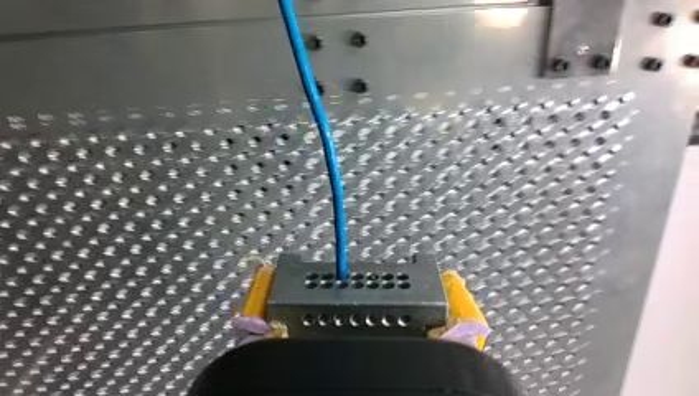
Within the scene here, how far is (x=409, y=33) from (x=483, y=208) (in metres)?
0.15

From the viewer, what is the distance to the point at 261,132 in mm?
357

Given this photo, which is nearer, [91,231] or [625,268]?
[91,231]

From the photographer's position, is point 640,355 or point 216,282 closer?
point 216,282

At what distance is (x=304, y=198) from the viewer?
1.266 ft

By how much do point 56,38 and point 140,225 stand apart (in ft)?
0.46

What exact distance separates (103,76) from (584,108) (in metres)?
0.34

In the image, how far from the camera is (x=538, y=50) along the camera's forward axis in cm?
34.7

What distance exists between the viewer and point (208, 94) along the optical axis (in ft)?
1.12

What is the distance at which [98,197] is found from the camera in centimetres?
36.9

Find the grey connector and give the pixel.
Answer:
[355,281]

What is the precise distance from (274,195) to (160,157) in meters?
0.09

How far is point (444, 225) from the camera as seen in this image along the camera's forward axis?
1.321 feet

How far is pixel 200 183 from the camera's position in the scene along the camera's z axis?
37.0cm

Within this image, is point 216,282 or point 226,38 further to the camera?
point 216,282

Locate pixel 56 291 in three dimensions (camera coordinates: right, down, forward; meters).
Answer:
(-0.237, 0.064, 0.401)

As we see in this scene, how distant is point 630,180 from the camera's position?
15.65 inches

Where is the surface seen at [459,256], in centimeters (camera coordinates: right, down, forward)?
(9.0, 3.7, 41.5)

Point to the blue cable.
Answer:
(325, 139)
